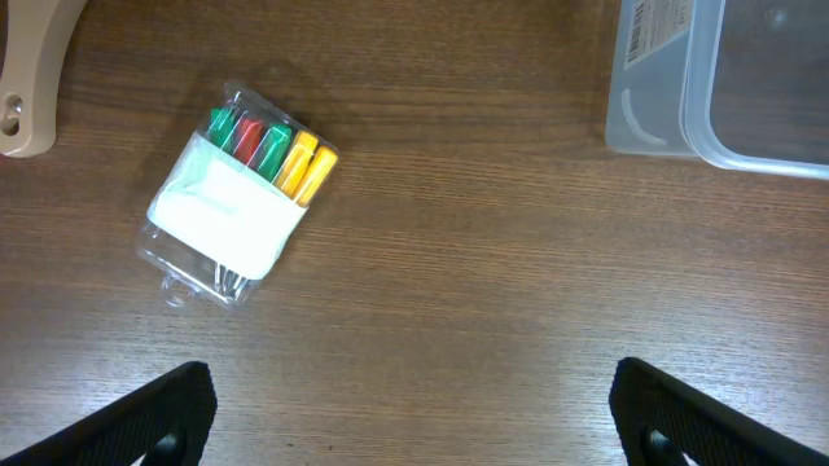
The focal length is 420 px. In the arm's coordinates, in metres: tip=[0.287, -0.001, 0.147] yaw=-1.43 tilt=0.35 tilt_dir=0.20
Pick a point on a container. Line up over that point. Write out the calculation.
Container: at (254, 163)
Spot straight below the gripper: (419, 262)
Gap right in the picture ≈ -0.088 m
Gap up in the picture ≈ 0.056 m
Picture right, in the arm's axes = (cos(yaw), sin(yaw)) = (cos(-1.43), sin(-1.43)) = (0.140, -0.990)
Picture up, in the arm's axes = (-sin(yaw), cos(yaw)) = (0.990, 0.140)
Move = gap right × picture right + gap up × picture up = -0.088 × (0.140, -0.990) + 0.056 × (0.990, 0.140) = (0.043, 0.095) m
New position = tip + move = (0.287, -0.001) + (0.043, 0.095) = (0.330, 0.094) m
Distance to move = √(0.043² + 0.095²) = 0.104 m
Lined up before the move (within 0.02 m)? 0.104 ≥ 0.02, so no
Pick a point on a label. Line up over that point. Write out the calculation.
Label: at (649, 36)
Spot straight below the gripper: (419, 262)
Gap right in the picture ≈ 0.105 m
Gap up in the picture ≈ 0.115 m
Picture right, in the arm's axes = (cos(yaw), sin(yaw)) = (cos(-1.43), sin(-1.43)) = (0.140, -0.990)
Picture up, in the arm's axes = (-sin(yaw), cos(yaw)) = (0.990, 0.140)
Move = gap right × picture right + gap up × picture up = 0.105 × (0.140, -0.990) + 0.115 × (0.990, 0.140) = (0.129, -0.088) m
New position = tip + move = (0.287, -0.001) + (0.129, -0.088) = (0.416, -0.089) m
Distance to move = √(0.129² + (-0.088)²) = 0.156 m
Lined up before the move (within 0.02 m)? 0.156 ≥ 0.02, so no
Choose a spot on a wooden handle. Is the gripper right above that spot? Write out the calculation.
Wooden handle: at (42, 18)
Spot straight below the gripper: (419, 262)
Gap right in the picture ≈ -0.202 m
Gap up in the picture ≈ 0.132 m
Picture right, in the arm's axes = (cos(yaw), sin(yaw)) = (cos(-1.43), sin(-1.43)) = (0.140, -0.990)
Picture up, in the arm's axes = (-sin(yaw), cos(yaw)) = (0.990, 0.140)
Move = gap right × picture right + gap up × picture up = -0.202 × (0.140, -0.990) + 0.132 × (0.990, 0.140) = (0.102, 0.218) m
New position = tip + move = (0.287, -0.001) + (0.102, 0.218) = (0.389, 0.217) m
Distance to move = √(0.102² + 0.218²) = 0.241 m
Lined up (within 0.02 m)? 0.241 ≥ 0.02, so no
